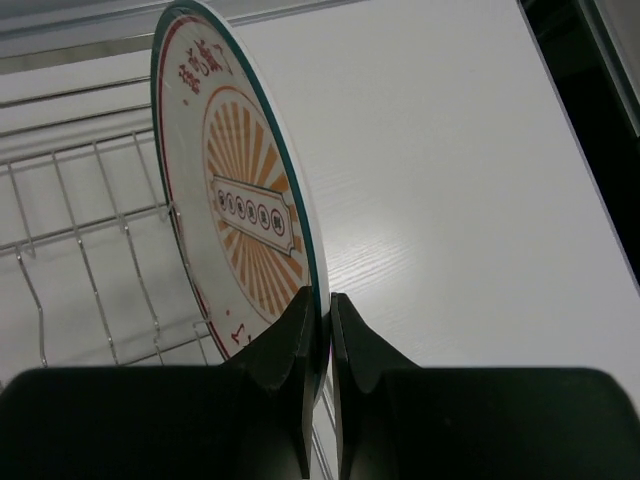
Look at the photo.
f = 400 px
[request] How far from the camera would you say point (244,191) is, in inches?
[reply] The estimated depth of point (244,191) from the camera is 7.1in.
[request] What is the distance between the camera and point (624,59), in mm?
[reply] Point (624,59) is at a depth of 546mm.
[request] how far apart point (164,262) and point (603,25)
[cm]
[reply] The straight-line distance between point (164,262) and point (603,25) is 66.5cm.
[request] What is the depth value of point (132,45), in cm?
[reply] Relative to the camera, point (132,45) sits at a depth of 34.5cm.
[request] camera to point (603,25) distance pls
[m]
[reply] In this image, the depth of point (603,25) is roughly 0.556m.
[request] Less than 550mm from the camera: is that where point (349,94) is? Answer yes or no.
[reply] Yes
